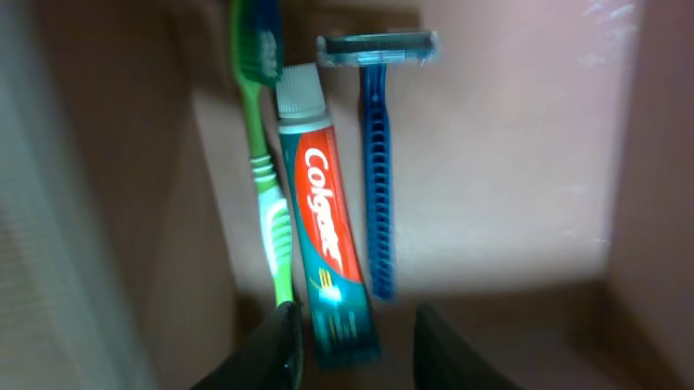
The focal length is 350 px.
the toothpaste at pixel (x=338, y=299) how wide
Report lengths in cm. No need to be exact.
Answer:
2
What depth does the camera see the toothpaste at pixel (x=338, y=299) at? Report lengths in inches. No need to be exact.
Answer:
7
